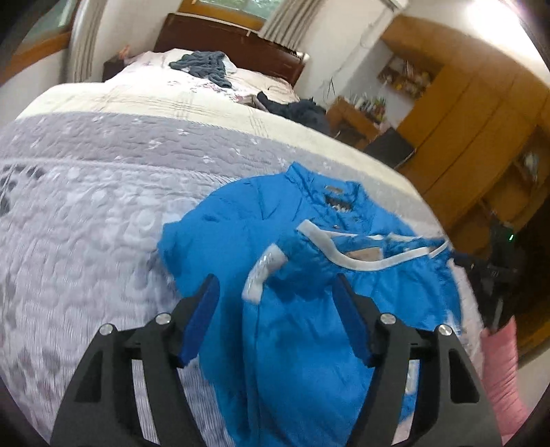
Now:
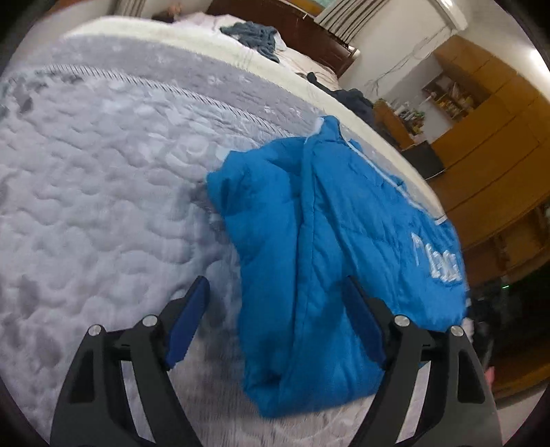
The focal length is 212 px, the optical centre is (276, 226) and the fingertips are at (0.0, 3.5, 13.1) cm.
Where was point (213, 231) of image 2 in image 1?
[171, 291]
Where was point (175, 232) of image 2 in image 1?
[142, 297]
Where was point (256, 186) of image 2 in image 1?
[185, 251]
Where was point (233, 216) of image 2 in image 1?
[177, 277]
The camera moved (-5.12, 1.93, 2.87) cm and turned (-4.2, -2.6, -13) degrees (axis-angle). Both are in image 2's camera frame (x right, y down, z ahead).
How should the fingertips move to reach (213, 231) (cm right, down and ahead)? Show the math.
In image 1: (171, 291)
Lens distortion: too large to triangulate
Depth by eye ≈ 14.2 cm
Right of the camera = (x − centre x) × depth / focal length = (213 − 276) × 14.2 / 212 = -4.2 cm
Down from the camera = (y − centre y) × depth / focal length = (231 − 226) × 14.2 / 212 = 0.3 cm
From the fingertips = (right, down, depth) − fingertips = (-4.2, 0.3, 14.2) − (0.0, 3.5, 13.1) = (-4.2, -3.2, 1.1) cm
If I closed now, would that point be between the fingertips? no
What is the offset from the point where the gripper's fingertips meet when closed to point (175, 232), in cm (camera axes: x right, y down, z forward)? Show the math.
In image 1: (142, 297)
Lens distortion: too large to triangulate
Depth by eye ≈ 12.5 cm
Right of the camera ≈ -6.4 cm
Down from the camera ≈ 0.4 cm
From the fingertips = (right, down, depth) − fingertips = (-6.4, 0.4, 12.5) − (0.0, 3.5, 13.1) = (-6.4, -3.1, -0.6) cm
If I closed now, would that point be between the fingertips? no
